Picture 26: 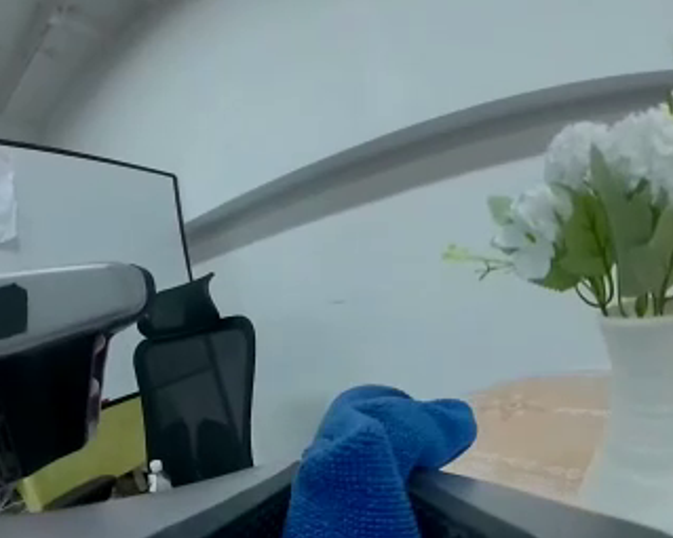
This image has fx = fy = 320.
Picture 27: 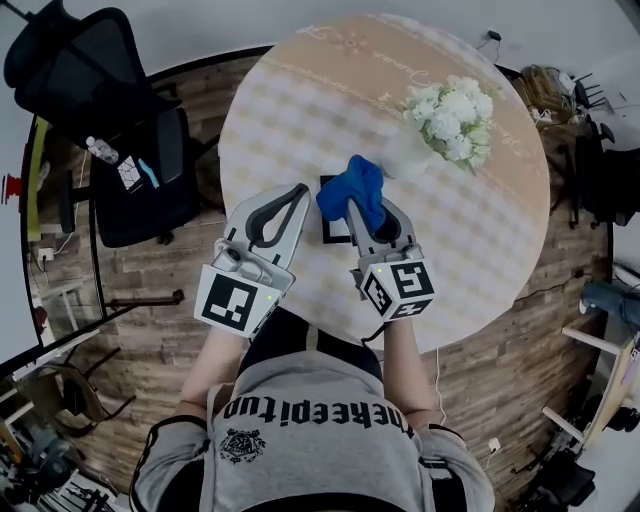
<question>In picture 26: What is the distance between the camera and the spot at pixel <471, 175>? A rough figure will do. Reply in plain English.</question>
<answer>Around 102 centimeters.</answer>
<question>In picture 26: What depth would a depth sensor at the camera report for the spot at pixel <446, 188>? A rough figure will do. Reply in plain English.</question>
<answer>Approximately 106 centimeters.</answer>
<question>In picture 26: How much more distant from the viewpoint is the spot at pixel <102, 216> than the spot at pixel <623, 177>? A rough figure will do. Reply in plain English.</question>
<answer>Just about 94 centimeters.</answer>
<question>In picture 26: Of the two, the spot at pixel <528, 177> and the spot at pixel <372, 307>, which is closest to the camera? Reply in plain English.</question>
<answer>The spot at pixel <528, 177>.</answer>
